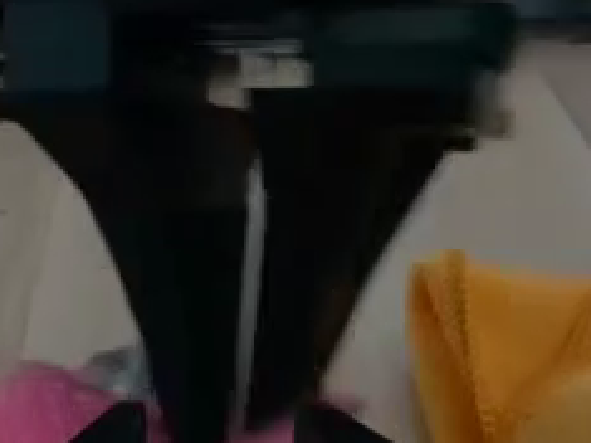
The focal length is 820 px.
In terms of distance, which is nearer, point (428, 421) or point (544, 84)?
point (428, 421)

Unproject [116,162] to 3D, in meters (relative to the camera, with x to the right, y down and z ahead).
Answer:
(-0.029, -0.010, 0.131)

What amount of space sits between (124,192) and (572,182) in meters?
0.192

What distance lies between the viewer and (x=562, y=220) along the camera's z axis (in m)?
0.269

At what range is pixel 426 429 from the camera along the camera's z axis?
0.199 meters

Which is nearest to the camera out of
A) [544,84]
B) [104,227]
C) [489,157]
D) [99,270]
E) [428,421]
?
[104,227]

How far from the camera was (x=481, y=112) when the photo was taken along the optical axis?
0.116 m

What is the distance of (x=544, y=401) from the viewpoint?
6.46 inches

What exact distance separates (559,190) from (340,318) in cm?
16.5

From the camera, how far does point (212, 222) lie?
0.151 meters

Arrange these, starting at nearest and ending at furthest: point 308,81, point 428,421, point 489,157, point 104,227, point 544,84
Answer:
point 308,81, point 104,227, point 428,421, point 489,157, point 544,84

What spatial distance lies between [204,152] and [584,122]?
205mm

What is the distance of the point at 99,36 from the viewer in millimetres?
127

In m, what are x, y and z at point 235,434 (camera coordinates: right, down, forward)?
(-0.011, 0.038, 0.144)

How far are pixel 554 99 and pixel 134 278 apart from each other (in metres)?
0.234

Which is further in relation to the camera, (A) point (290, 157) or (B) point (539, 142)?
(B) point (539, 142)

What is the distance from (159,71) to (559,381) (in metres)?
0.100

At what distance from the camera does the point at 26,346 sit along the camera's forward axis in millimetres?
217

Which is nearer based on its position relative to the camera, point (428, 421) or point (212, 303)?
point (212, 303)

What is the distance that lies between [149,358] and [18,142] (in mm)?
191

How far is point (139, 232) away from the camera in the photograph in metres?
0.135

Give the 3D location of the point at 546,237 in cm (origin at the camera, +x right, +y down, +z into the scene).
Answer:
(7.4, 0.6, 26.2)

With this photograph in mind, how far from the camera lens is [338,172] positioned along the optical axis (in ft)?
0.395
